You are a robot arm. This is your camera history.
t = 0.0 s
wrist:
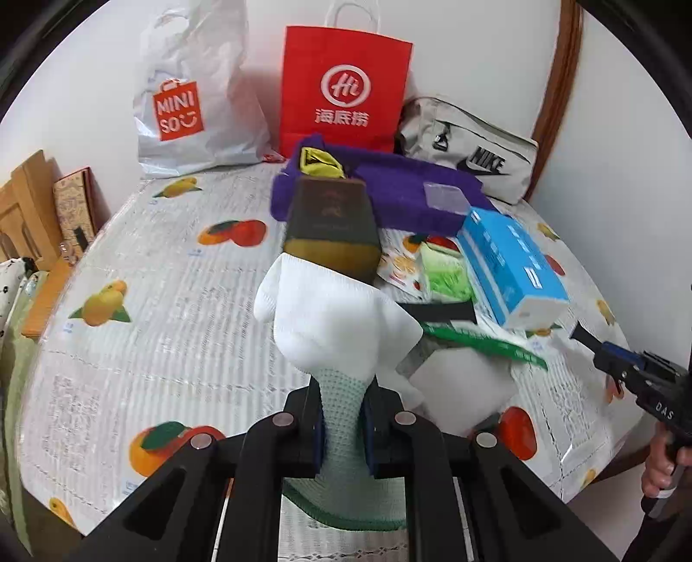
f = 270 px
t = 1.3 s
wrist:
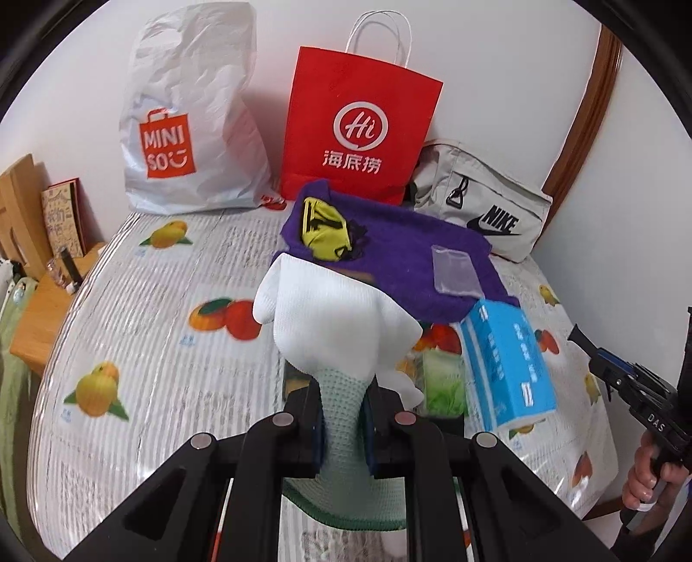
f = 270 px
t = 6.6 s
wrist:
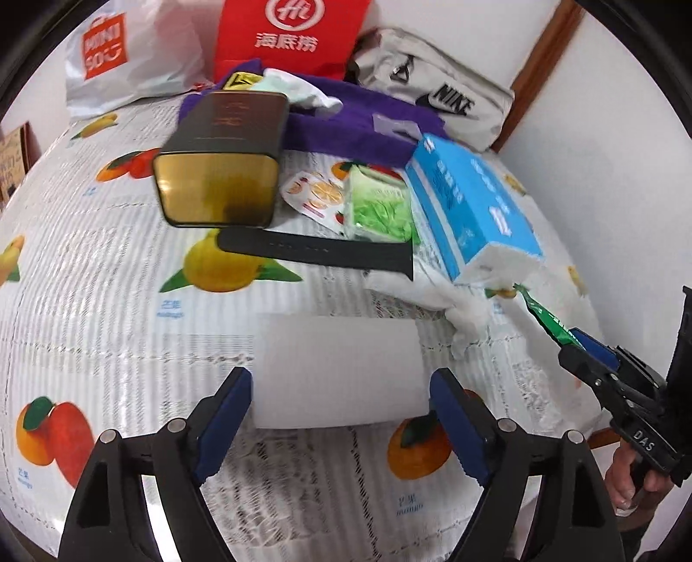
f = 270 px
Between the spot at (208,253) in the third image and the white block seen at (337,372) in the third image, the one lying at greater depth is the spot at (208,253) in the third image.
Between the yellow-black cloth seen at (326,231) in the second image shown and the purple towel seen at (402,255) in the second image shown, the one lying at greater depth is the purple towel.
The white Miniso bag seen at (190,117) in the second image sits 22.5 cm from the camera.
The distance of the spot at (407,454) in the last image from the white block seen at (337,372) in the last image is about 6.8 cm.
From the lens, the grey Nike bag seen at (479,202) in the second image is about 42.9 cm away.
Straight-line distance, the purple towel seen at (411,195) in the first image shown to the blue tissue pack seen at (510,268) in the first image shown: 22.9 cm.
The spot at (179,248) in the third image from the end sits 26.0 cm from the camera.
